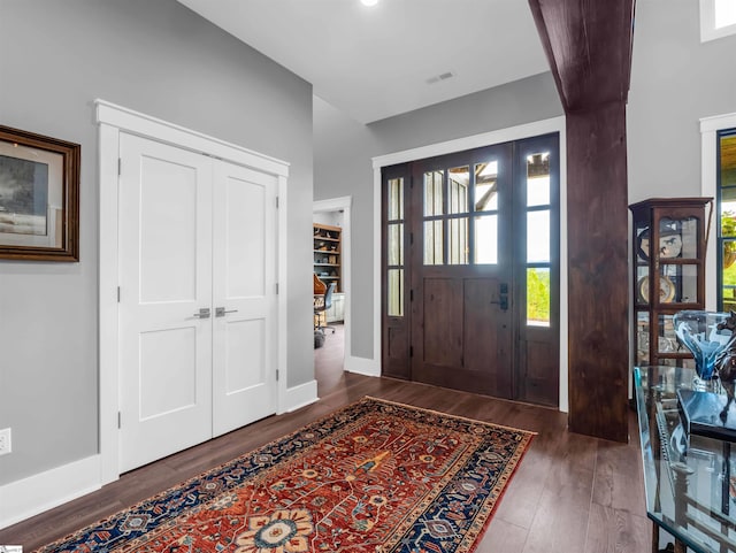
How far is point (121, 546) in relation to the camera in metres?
1.55

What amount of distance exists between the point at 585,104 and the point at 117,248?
3182 millimetres

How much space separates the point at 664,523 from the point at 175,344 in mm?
2529

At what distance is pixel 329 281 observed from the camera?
9000mm

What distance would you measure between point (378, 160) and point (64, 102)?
2.92 metres

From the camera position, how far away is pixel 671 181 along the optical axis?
302 cm

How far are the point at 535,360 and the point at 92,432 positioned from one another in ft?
10.9

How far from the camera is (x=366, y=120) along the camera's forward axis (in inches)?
167

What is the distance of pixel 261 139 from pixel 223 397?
2.06 metres

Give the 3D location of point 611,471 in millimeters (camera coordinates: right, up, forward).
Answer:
(1435, -1153, 2137)

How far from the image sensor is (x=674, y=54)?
2.99 m

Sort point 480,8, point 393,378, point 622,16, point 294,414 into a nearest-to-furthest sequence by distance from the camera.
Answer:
point 622,16 < point 480,8 < point 294,414 < point 393,378

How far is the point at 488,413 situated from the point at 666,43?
11.3 feet

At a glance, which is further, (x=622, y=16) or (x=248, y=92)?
(x=248, y=92)

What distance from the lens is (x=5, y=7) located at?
1.72 metres

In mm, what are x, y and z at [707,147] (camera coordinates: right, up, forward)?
(2679, 1015, 2855)

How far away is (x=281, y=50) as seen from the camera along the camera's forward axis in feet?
9.55

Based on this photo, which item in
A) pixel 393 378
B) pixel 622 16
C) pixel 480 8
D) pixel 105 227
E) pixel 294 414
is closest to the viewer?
pixel 622 16

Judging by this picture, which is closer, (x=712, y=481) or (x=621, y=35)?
(x=712, y=481)

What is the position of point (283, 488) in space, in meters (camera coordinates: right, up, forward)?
(-0.46, -1.16, 1.98)

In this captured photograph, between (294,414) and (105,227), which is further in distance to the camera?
(294,414)

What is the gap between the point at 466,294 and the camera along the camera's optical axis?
3658 mm

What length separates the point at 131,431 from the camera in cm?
218
